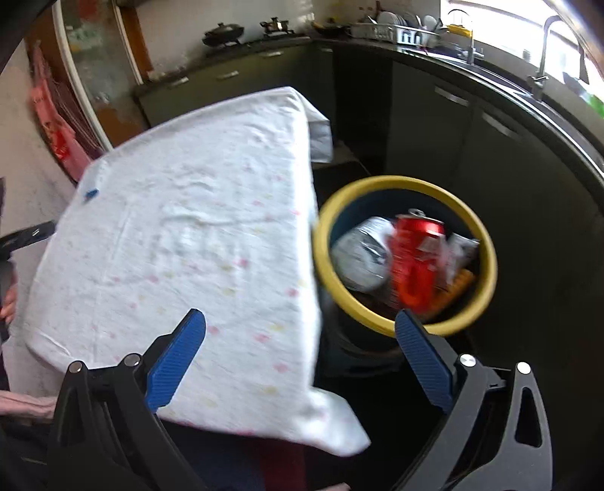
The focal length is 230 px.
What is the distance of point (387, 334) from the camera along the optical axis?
19.2 centimetres

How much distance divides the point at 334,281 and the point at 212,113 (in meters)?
0.444

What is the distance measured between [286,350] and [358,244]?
0.441ft

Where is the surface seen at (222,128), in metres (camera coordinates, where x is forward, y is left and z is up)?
(0.386, 0.147, 0.226)

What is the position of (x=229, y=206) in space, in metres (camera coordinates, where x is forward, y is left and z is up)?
(0.251, 0.079, 0.046)

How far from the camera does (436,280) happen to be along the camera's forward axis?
0.246m

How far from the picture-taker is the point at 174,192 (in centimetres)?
28.7

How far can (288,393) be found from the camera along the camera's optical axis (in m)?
0.138

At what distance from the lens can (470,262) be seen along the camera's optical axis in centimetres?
24.3

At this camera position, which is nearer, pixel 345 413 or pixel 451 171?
pixel 345 413

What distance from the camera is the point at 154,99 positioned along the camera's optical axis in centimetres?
112.0

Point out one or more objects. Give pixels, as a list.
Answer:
- forearm [23,406]

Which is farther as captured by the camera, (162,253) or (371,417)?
(371,417)

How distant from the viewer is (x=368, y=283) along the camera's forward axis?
23.1 cm

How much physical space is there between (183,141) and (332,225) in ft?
1.136

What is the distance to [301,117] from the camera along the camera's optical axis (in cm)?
37.8

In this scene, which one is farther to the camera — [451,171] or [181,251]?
[451,171]

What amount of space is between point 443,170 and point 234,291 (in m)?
0.729
